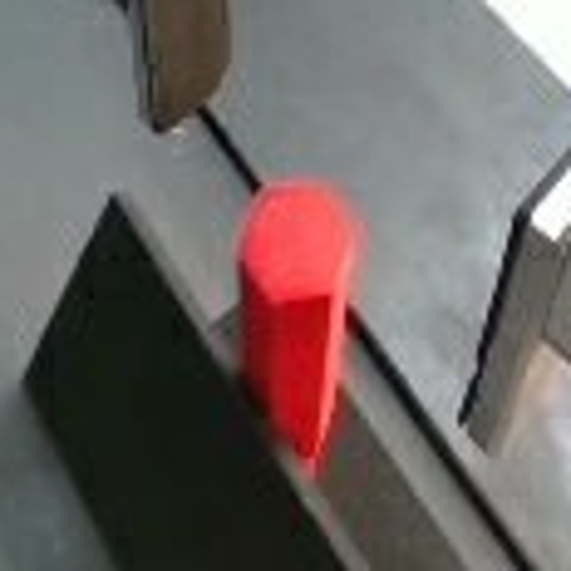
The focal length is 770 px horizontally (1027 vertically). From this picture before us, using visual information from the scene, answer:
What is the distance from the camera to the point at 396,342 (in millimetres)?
407

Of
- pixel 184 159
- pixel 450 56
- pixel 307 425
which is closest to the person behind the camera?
pixel 307 425

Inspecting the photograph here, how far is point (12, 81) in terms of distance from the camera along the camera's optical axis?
32.6 centimetres

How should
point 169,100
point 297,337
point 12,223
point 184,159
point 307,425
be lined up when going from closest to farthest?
point 297,337 → point 307,425 → point 169,100 → point 12,223 → point 184,159

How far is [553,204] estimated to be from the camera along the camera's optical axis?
138 mm

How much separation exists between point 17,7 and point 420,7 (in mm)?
256

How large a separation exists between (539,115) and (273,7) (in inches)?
6.94

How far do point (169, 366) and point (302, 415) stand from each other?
0.03 meters

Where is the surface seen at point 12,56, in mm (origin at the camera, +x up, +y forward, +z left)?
(75, 343, 119)

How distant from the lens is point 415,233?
43.8 cm

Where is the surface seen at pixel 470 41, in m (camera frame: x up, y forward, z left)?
(0.115, 0.502, -0.117)

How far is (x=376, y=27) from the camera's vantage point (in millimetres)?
508

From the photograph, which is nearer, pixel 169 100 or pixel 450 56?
pixel 169 100

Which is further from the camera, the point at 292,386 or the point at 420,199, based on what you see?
the point at 420,199

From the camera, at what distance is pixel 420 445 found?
14.96 inches

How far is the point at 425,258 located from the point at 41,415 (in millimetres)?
273

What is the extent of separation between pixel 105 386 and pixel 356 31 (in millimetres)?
359

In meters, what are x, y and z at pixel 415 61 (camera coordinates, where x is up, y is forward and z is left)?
(0.104, 0.495, -0.082)

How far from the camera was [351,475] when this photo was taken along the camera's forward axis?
23.3 cm

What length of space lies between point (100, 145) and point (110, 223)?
166 mm

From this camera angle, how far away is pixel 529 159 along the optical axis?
18.17 inches

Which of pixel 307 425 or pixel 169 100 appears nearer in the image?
pixel 307 425

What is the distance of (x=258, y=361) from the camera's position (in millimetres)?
160
